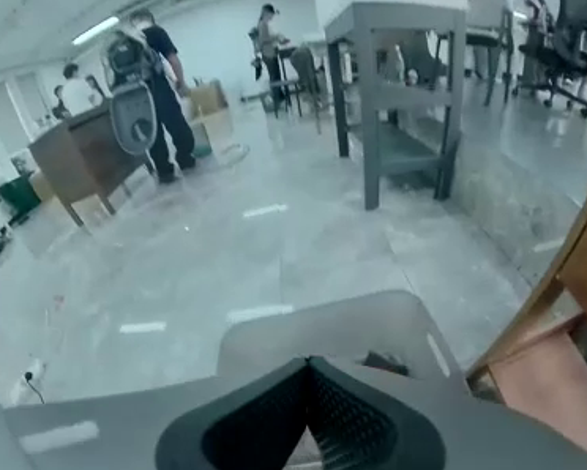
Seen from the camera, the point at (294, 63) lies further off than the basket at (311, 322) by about 1798 mm.
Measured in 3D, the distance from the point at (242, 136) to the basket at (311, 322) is 2368 mm.
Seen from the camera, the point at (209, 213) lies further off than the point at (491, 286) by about 663 mm.
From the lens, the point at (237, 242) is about 1002 mm away.
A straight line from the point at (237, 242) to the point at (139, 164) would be 1611 mm long.
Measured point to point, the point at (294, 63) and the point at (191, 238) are 2225 mm apart.
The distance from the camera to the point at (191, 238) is 1091 mm.
